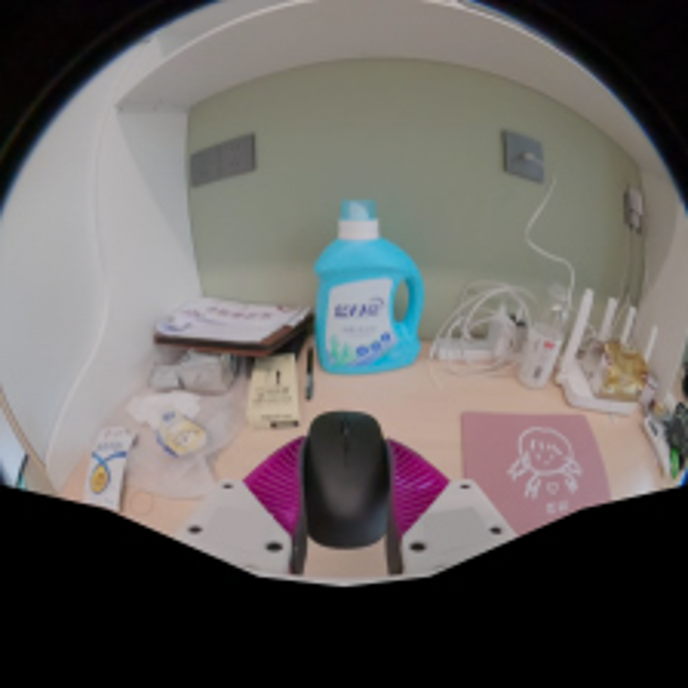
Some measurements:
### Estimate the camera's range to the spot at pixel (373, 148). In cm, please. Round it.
38 cm

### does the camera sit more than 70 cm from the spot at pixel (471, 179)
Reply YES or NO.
NO

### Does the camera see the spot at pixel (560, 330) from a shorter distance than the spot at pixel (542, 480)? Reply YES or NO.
NO

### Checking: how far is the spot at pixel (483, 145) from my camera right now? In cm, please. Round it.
32 cm

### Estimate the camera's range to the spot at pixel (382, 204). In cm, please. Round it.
43 cm

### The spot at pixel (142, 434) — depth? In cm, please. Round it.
31 cm

